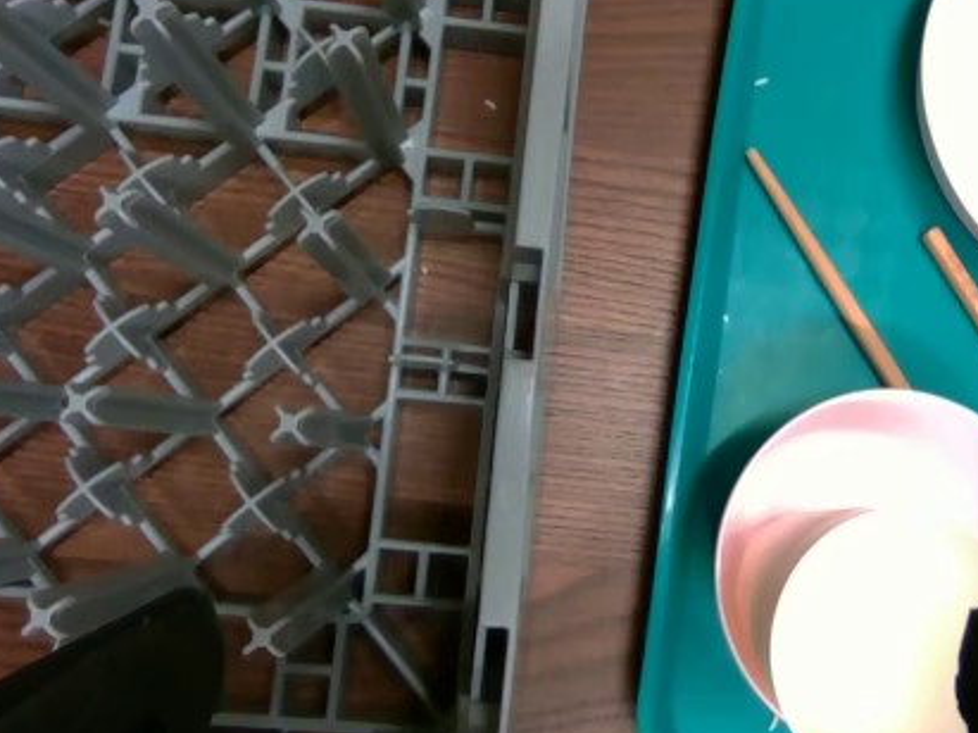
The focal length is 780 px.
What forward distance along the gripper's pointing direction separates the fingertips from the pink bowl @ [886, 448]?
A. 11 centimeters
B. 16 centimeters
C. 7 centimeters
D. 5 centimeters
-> B
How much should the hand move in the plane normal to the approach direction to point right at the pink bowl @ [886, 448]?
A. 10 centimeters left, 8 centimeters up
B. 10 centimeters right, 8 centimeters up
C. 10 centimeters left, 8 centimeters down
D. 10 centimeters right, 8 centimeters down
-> D
